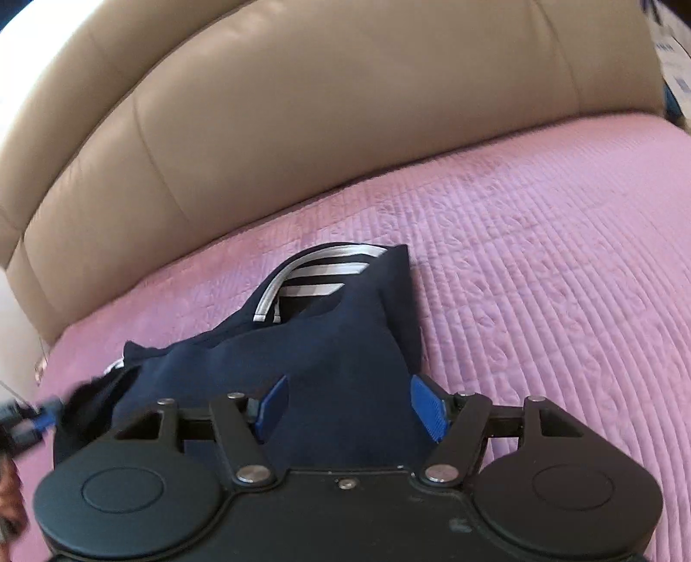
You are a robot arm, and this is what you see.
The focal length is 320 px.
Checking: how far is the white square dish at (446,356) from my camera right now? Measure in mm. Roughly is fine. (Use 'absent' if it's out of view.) absent
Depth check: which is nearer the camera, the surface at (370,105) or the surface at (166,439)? The surface at (166,439), I think.
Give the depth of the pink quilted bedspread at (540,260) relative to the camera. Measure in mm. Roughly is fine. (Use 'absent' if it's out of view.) Estimated at 245 mm.
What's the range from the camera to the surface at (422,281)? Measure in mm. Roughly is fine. About 287 mm from the camera.
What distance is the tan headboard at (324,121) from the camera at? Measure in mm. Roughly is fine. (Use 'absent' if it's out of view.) That's 388 mm.
